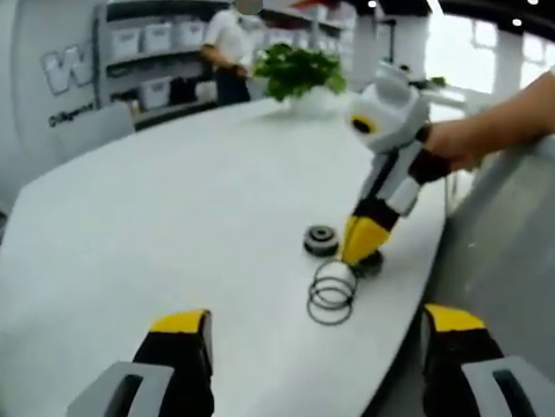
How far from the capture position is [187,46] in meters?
1.796

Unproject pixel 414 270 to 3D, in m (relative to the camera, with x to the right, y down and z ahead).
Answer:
(0.152, 0.073, 0.242)

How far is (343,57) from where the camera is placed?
3.787 m

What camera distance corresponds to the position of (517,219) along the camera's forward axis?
0.540 feet

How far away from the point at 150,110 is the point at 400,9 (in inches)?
198.17

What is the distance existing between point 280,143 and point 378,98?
46.6 cm

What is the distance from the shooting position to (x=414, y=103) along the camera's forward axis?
0.192 meters

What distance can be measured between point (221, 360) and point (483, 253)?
0.286m

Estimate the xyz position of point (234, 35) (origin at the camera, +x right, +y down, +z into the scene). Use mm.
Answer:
(-334, -1155, 1368)

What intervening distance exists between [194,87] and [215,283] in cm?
248.1

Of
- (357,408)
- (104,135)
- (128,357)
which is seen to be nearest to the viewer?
(357,408)

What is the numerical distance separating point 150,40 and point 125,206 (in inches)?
78.65

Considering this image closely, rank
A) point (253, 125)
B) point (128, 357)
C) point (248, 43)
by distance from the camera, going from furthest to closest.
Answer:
point (248, 43), point (253, 125), point (128, 357)

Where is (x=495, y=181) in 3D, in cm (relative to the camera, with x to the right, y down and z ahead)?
(29.2, -3.4, 23.8)

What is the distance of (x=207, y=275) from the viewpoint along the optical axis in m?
0.265

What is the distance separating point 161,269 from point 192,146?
50.1 cm

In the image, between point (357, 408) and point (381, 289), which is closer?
point (357, 408)

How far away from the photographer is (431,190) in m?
0.392

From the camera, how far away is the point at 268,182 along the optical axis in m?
0.452

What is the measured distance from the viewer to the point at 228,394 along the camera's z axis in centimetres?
15.2

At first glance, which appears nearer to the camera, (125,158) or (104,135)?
(125,158)

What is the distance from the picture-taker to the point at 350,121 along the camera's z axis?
0.229 m

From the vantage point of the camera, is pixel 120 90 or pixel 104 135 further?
pixel 120 90
